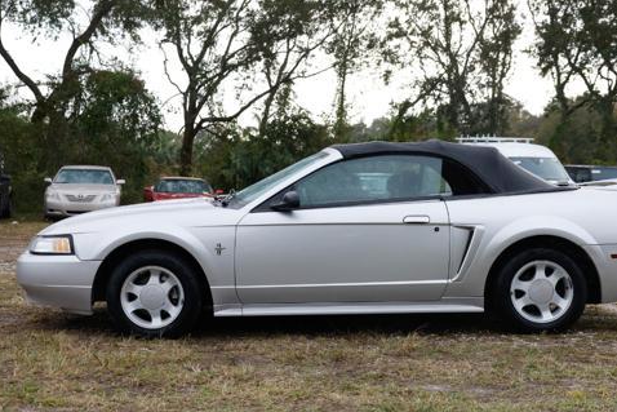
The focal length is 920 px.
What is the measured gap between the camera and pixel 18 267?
21.8ft

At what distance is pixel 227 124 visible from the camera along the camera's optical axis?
123 ft

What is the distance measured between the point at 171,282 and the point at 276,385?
1.73 meters

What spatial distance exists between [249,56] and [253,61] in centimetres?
26

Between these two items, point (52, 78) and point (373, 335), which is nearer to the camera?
point (373, 335)

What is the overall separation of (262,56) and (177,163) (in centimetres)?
575

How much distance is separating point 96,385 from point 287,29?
1292 inches

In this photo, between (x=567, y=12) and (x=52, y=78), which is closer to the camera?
(x=52, y=78)

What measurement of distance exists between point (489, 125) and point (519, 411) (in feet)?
128

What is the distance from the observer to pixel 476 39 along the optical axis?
41.8m

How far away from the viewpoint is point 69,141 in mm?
30501

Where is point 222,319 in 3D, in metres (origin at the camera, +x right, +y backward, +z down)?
(-0.69, -7.42, 0.91)

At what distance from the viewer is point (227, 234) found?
21.0 ft

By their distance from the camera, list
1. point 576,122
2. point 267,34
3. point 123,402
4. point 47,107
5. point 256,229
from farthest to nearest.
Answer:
point 576,122, point 267,34, point 47,107, point 256,229, point 123,402

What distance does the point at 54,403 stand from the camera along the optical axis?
4.53 metres

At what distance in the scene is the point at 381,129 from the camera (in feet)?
135

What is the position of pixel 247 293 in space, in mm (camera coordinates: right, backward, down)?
(-426, -6408, 610)

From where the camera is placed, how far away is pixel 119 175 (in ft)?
101

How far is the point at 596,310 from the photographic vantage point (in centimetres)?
801

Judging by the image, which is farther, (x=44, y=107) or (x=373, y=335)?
(x=44, y=107)

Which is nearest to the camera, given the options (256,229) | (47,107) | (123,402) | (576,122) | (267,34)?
(123,402)

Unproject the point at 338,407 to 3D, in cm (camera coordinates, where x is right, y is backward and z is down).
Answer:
(15, -451, 99)

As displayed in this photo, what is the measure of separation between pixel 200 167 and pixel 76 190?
1282 centimetres
